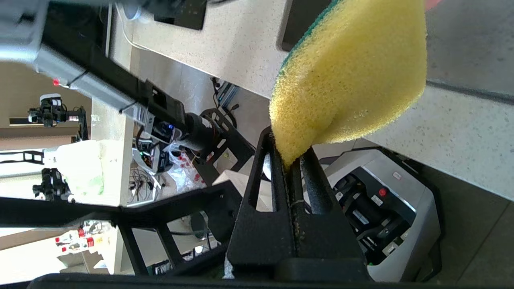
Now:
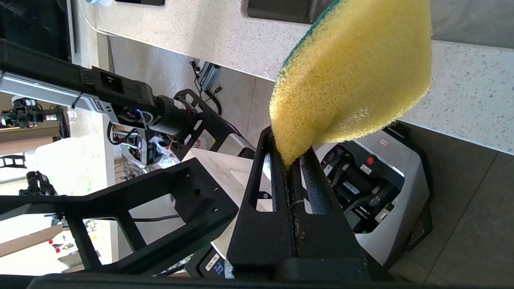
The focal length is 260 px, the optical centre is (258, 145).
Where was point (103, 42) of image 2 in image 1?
[135, 55]
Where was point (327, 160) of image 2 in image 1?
[339, 187]
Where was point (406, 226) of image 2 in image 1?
[414, 262]
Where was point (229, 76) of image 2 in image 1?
[247, 95]
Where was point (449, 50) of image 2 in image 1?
[473, 104]
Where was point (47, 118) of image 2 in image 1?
[70, 118]
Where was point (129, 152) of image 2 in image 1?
[141, 158]
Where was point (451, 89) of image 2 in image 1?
[474, 139]
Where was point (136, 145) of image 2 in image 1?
[149, 152]
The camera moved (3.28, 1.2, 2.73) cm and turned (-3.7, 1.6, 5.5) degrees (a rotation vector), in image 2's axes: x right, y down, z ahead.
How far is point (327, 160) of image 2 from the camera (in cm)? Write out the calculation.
In image 1: (339, 187)
Lens distortion: small
Corrected for the turn = (339, 187) rotated by (3.7, -1.6, -5.5) degrees = (333, 162)
Parallax in x = 333 − 327 = 6 px, too small to triangulate
Depth ≈ 111.3 cm
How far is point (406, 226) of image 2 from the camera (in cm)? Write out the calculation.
In image 1: (414, 262)
Lens distortion: small
Corrected for the turn = (414, 262) rotated by (3.7, -1.6, -5.5) degrees = (410, 226)
Parallax in x = 410 − 406 = 4 px, too small to triangulate
Depth ≈ 93.8 cm
